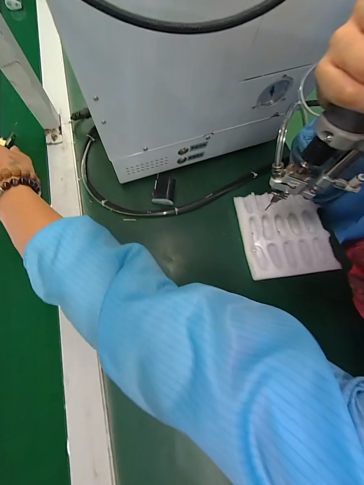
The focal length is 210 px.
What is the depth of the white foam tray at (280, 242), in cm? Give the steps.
Endpoints: (234, 198), (340, 268)
Actual size ~ 20.1 cm
Apparent size = sqrt((340 - 234)**2 + (268 - 198)**2) = 127 px
Depth = focal length * actual size / apparent size = 210 * 20.1 / 127 = 33.2 cm
